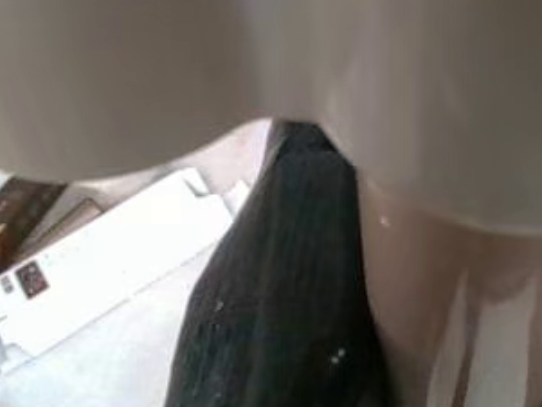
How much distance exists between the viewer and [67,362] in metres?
0.857

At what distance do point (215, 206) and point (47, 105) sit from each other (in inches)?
34.55

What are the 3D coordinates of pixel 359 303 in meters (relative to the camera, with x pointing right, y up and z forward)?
(0.008, -0.008, 0.063)

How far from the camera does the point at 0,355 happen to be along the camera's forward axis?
0.844 m

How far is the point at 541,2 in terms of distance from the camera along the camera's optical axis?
0.047 metres

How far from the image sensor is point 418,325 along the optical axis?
6.3 centimetres

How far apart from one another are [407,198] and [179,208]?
857 mm

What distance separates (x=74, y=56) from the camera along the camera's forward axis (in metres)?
0.058

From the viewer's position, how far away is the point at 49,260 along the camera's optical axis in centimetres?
89.1

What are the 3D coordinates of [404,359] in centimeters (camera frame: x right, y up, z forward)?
(1.1, -1.3, 6.3)

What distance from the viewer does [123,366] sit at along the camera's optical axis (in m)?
0.844

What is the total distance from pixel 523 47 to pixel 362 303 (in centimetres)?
2.6

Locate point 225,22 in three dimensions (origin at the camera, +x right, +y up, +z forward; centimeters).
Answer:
(-0.4, 1.4, 5.7)

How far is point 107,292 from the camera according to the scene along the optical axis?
2.876 feet

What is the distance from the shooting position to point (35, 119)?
0.212 feet

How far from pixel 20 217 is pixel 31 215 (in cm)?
1.5

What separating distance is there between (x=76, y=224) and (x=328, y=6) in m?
0.940
